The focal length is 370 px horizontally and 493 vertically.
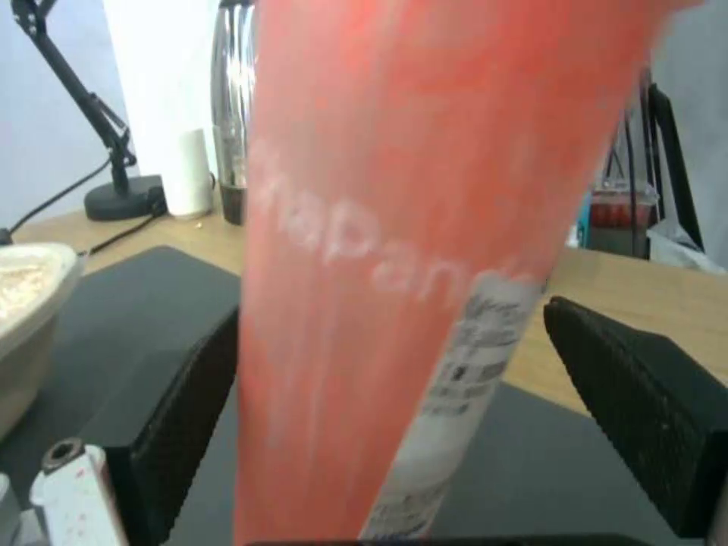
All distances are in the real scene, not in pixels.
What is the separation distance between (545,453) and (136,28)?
1.04 metres

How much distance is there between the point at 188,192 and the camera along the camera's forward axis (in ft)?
1.82

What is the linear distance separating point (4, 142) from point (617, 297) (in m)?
1.21

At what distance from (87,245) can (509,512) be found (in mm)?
581

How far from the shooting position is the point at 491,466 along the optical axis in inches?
8.04

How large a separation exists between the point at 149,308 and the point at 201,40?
1.787 ft

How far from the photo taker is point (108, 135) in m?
0.61

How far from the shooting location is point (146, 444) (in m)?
0.07

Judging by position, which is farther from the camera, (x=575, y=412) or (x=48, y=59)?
(x=48, y=59)

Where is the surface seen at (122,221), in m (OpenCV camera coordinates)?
(-0.394, -0.066, 0.590)

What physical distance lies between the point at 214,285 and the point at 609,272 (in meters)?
0.41

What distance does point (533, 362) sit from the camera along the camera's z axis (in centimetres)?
27.3

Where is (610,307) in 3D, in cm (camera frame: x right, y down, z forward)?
(21.8, 2.2, 32.6)

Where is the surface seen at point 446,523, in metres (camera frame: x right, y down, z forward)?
(0.040, 0.092, 0.180)

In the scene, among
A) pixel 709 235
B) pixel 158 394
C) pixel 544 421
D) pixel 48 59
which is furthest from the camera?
pixel 709 235

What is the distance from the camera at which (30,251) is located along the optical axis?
0.902 ft

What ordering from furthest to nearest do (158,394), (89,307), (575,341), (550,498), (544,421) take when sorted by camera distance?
1. (89,307)
2. (544,421)
3. (550,498)
4. (575,341)
5. (158,394)

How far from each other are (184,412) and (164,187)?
55.9 centimetres

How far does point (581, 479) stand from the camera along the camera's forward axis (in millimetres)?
195

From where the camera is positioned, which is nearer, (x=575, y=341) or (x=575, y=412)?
(x=575, y=341)

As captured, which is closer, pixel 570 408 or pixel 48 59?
pixel 570 408

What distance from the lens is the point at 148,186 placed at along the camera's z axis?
0.63 metres

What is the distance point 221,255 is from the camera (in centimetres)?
45.6
